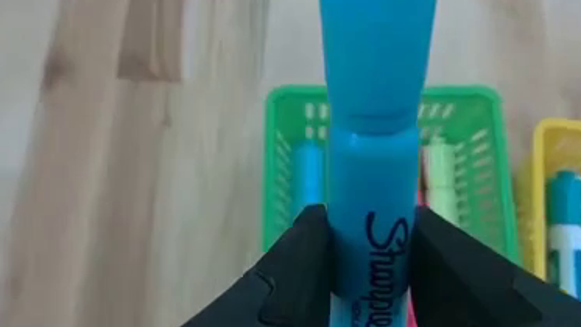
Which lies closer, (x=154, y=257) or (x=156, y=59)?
(x=154, y=257)

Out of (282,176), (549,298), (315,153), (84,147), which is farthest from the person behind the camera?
(84,147)

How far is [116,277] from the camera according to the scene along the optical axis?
0.921 feet

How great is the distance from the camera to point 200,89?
0.303 meters

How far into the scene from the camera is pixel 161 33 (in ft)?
1.022

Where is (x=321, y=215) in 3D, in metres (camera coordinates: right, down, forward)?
(0.006, 0.010, 0.100)

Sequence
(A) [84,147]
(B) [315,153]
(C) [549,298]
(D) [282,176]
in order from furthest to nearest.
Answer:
1. (A) [84,147]
2. (B) [315,153]
3. (D) [282,176]
4. (C) [549,298]

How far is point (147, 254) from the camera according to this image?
0.283m

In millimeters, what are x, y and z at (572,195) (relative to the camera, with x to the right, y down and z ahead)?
(143, 16, 249)

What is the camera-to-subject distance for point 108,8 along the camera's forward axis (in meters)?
0.316

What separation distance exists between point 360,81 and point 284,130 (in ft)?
0.601

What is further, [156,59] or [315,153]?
[156,59]

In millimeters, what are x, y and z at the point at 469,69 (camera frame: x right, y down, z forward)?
(110, -58, 301)

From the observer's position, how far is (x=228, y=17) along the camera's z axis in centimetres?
31.3

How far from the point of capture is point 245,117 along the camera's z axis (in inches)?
11.74

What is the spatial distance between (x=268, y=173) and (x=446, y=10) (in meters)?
0.168

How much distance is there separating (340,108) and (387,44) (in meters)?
0.013

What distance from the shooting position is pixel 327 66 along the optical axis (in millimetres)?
80

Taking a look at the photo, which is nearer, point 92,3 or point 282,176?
point 282,176

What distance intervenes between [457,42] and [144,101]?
193 mm

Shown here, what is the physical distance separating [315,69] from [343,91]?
230 mm

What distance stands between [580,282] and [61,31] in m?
0.322

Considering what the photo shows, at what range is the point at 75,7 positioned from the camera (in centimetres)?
31.7
